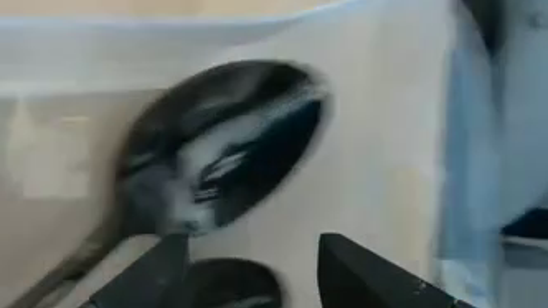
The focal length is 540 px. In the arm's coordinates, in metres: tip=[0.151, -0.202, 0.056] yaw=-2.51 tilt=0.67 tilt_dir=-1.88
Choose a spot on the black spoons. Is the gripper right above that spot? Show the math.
Black spoons: pixel (217, 170)
Where the gripper would land: (133, 233)
Offset right in the picture ~ 0.018 m
Offset up in the picture ~ 0.019 m
Picture right, in the arm's axes = (cos(yaw), sin(yaw)) = (cos(-2.51), sin(-2.51)) = (-0.807, -0.590)
Picture up, in the arm's axes = (-sin(yaw), cos(yaw)) = (0.590, -0.807)
Move = offset right * picture right + offset up * picture up = 0.018 * (-0.807, -0.590) + 0.019 * (0.590, -0.807) = (-0.003, -0.026) m
Goal = tip + move = (0.151, -0.202) + (-0.003, -0.026) = (0.148, -0.228) m
Distance to move = sqrt((-0.003)**2 + (-0.026)**2) = 0.026 m
Lined up (within 0.02 m)? 0.026 >= 0.02, so no
